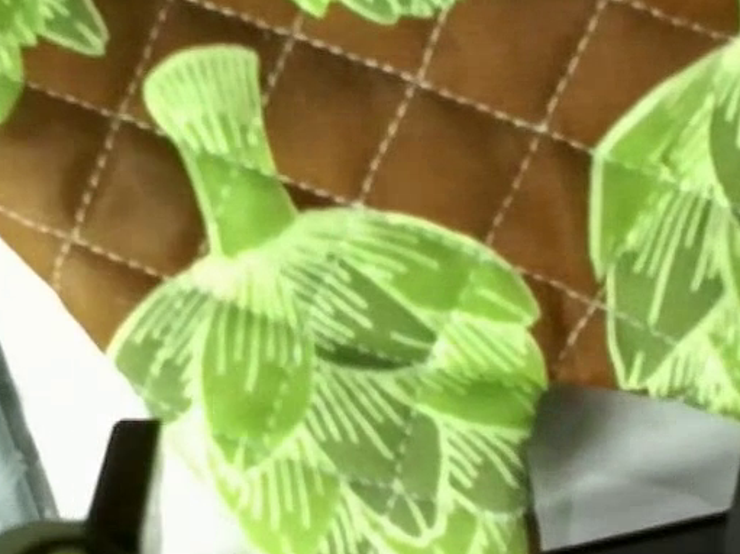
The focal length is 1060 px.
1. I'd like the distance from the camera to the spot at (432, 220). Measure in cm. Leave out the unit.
18.2
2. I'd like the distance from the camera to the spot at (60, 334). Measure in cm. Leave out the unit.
20.7
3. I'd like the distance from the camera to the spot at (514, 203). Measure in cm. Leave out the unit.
18.1
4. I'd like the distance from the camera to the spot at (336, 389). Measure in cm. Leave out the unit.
18.6
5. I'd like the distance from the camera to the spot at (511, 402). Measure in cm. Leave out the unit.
18.6
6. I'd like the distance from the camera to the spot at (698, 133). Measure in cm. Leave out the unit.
17.6
